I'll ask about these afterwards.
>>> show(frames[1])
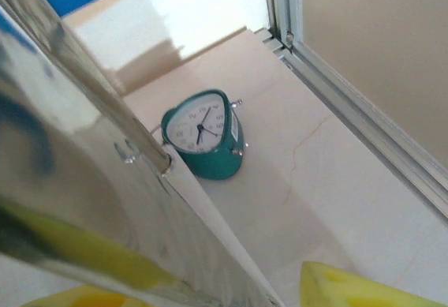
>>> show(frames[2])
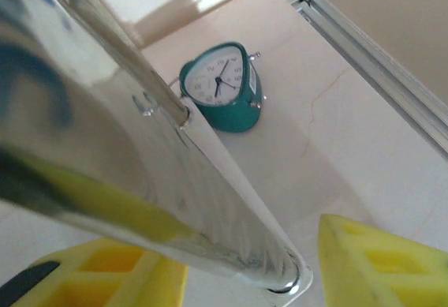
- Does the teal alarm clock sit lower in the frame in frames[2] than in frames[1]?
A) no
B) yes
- A
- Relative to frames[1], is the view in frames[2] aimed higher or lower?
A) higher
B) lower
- B
